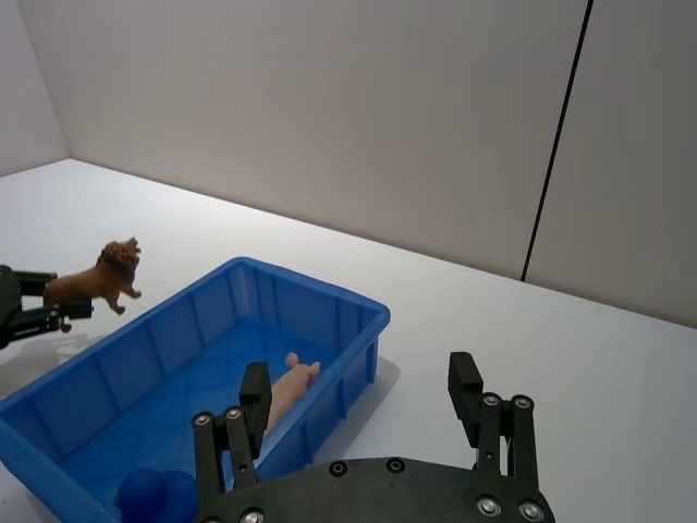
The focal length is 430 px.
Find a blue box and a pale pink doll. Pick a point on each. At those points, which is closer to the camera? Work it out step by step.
Blue box: pixel (317, 317), depth ≈ 40.8 cm
Pale pink doll: pixel (285, 394), depth ≈ 31.6 cm
Depths: 31.6 < 40.8
Closer to the camera: pale pink doll
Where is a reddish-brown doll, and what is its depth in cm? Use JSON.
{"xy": [99, 282], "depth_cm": 39.0}
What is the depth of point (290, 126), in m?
0.606
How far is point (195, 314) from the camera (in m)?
0.401
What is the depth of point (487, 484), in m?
0.104
